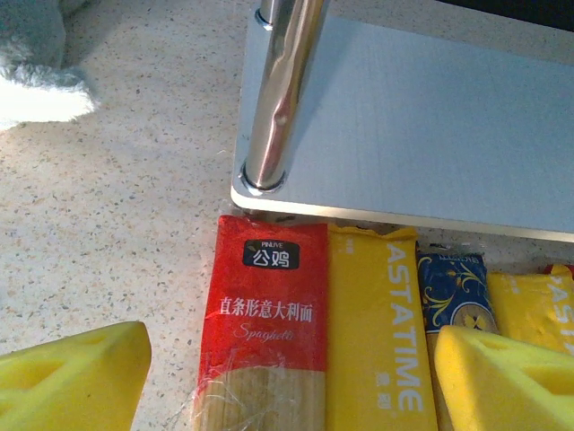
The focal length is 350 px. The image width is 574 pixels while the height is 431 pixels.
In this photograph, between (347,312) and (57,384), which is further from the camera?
(347,312)

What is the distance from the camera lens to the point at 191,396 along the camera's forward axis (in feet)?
0.751

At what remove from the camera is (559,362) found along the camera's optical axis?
0.226ft

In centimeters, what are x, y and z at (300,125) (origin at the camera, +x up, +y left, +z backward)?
(6.6, -1.0, -25.8)

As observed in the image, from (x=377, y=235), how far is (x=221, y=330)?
138 mm

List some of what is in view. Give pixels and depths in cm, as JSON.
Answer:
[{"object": "red pack", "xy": [265, 314], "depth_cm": 23.1}, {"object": "chrome leg", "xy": [278, 90], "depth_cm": 16.1}, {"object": "yellow pack", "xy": [372, 332], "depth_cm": 24.1}]

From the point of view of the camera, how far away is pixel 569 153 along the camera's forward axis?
0.998 ft

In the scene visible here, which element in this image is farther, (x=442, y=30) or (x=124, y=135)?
(x=442, y=30)

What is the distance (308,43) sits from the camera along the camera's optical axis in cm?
14.7

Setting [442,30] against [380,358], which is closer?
[380,358]

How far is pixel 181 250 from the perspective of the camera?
268 mm

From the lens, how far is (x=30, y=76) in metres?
0.230

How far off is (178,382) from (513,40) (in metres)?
0.581

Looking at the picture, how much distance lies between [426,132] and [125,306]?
0.862ft

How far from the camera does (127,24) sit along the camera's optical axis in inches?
13.88

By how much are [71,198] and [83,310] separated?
88mm

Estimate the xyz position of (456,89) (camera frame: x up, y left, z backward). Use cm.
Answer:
(11.2, -15.2, -31.0)

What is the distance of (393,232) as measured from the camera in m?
0.284
